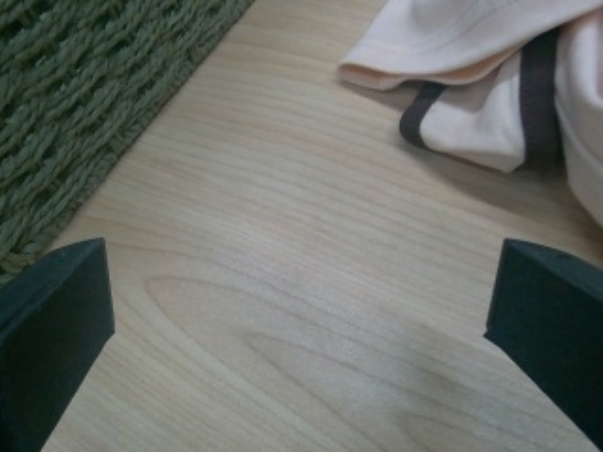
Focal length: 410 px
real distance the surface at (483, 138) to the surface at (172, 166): 4.4 in
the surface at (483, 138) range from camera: 5.4 in
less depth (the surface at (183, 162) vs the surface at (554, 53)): the surface at (554, 53)
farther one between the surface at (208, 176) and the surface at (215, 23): the surface at (215, 23)
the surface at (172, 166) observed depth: 6.2 in
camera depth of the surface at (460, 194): 6.0 in
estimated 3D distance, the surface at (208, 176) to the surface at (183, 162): 0.5 in
